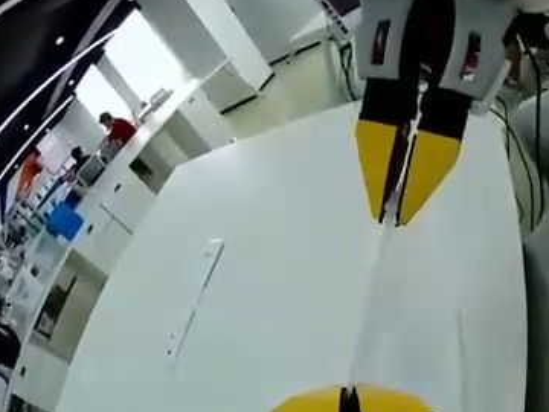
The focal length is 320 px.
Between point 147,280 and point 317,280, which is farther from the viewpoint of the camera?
point 147,280

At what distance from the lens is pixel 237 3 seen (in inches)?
173.19

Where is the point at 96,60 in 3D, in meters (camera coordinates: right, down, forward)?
(-3.647, -2.874, 5.223)

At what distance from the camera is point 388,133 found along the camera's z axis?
14.5 cm

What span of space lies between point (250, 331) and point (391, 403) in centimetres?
44.0

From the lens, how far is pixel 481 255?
34.3 cm

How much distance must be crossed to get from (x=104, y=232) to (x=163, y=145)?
128.6 centimetres

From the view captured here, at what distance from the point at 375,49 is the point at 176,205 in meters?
0.982

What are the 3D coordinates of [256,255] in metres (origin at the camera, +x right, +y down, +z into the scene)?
(-0.034, 0.093, 0.611)

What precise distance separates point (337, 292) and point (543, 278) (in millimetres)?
280

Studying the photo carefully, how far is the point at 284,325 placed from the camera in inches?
18.05

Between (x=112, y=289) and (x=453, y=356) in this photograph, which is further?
(x=112, y=289)

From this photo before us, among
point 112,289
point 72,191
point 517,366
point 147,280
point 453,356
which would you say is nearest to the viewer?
point 517,366

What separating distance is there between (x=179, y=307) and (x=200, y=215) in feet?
0.946

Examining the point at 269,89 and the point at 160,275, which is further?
the point at 269,89

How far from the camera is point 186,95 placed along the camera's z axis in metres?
3.170

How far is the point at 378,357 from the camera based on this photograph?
338 mm

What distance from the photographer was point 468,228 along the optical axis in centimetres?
38.1

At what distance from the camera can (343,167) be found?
2.115ft

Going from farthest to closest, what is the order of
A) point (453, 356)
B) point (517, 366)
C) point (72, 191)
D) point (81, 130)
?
point (81, 130)
point (72, 191)
point (453, 356)
point (517, 366)

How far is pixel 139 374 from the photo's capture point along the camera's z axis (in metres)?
0.586

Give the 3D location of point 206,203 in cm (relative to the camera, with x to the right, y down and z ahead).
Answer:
(-19.3, -0.9, 90.2)

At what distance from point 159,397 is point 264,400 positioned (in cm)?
25.9
